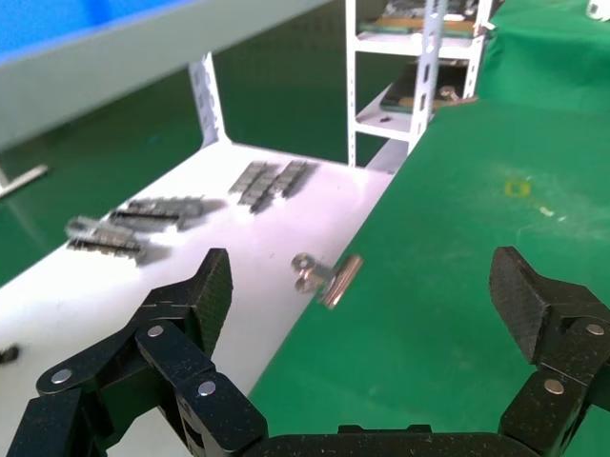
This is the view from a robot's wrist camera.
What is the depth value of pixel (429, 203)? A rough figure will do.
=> 17 inches
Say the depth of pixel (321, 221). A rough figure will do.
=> 23 inches
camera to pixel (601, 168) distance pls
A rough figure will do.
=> 18 inches
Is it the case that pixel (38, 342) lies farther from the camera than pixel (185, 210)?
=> no
